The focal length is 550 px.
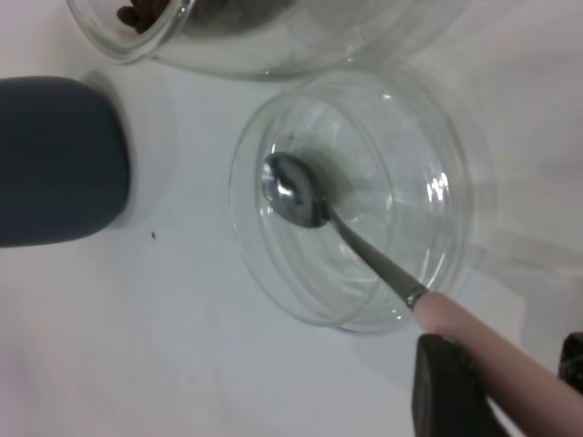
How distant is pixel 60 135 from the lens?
0.907ft

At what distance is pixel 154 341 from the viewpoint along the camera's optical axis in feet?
1.062

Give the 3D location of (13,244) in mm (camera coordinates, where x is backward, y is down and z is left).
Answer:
(-292, 11, 142)

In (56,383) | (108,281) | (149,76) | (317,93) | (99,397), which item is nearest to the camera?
(317,93)

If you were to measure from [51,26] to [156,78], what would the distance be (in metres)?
0.140

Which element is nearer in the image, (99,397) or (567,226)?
(567,226)

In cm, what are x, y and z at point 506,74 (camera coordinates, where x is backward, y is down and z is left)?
(-13.8, -3.7, -5.4)

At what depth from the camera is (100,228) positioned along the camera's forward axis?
32.1cm

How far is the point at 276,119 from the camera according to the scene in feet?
0.681

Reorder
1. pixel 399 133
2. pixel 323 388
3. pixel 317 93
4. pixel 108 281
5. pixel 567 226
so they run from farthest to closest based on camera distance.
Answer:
pixel 108 281
pixel 323 388
pixel 317 93
pixel 399 133
pixel 567 226

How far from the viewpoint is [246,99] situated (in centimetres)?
21.9

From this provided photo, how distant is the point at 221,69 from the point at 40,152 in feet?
0.345

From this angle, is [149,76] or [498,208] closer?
[498,208]

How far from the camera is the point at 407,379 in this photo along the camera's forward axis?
181 mm

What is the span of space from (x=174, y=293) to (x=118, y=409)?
5.56 inches

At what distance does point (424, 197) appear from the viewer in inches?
6.42

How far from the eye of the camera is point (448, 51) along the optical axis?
14.9 centimetres

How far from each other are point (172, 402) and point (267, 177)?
178 millimetres

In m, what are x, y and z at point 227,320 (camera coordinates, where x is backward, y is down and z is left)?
(-0.258, 0.045, 0.028)

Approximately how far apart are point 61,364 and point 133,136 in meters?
0.264

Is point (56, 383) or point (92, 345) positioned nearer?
point (92, 345)

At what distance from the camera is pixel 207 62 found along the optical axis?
0.771 ft

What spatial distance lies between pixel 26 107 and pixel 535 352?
24.7cm
